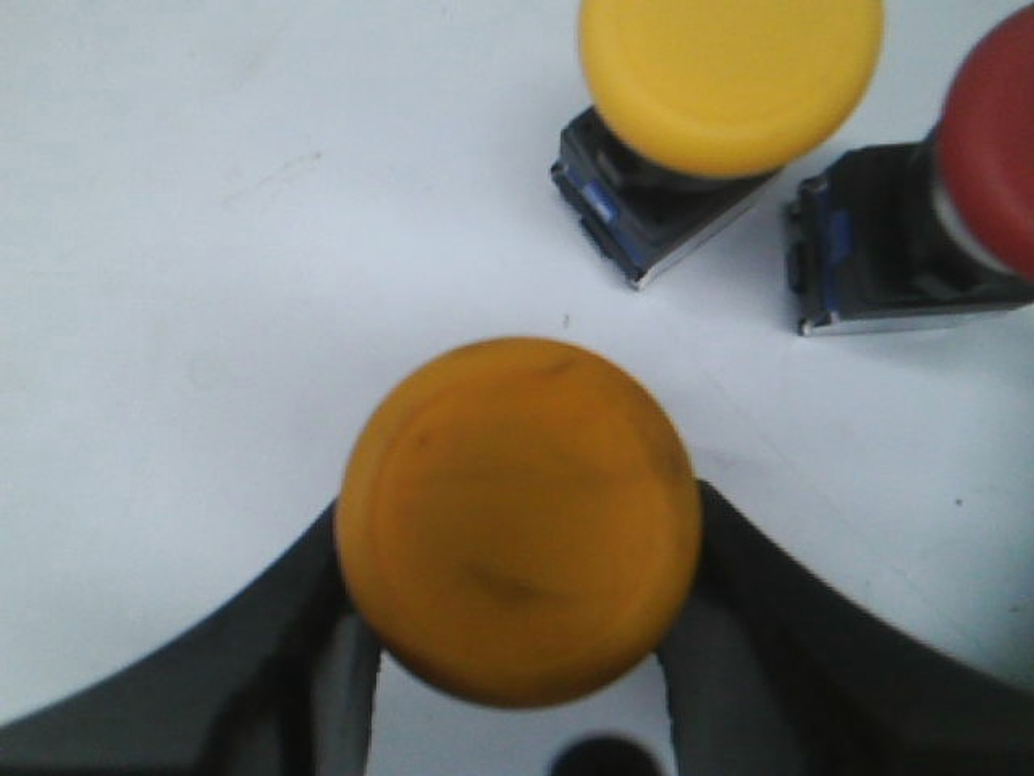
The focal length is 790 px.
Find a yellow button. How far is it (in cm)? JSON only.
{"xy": [719, 88], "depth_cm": 9.9}
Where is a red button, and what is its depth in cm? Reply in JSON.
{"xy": [986, 136], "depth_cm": 9.7}
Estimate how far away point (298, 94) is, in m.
0.183
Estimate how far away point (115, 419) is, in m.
0.177
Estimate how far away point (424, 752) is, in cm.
16.7
